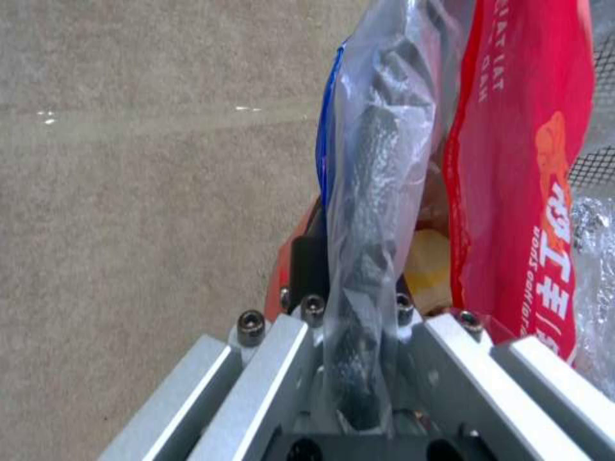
Question: How far away does the point at (75, 149) sit from the point where this was shot?
1) 439 mm
2) 690 mm
Answer: 1

Question: If you stretched a string from the point at (75, 149) straight to the point at (501, 266), how long would it be?
1) 1049 mm
2) 522 mm
3) 4244 mm
4) 2110 mm
Answer: 2

Question: Checking: how far is the point at (149, 238) from my camera right now?
1) 1509 mm
2) 228 mm
3) 804 mm
4) 429 mm
Answer: 4

Question: Let me know how far beyond the point at (61, 367) the point at (80, 214) sits along the viewing direction.
1) 57 mm
2) 29 mm
3) 113 mm
4) 224 mm
Answer: 1

Question: Which sits closer to the camera, the point at (501, 266) or the point at (211, 297), in this frame?
1) the point at (501, 266)
2) the point at (211, 297)
Answer: 1

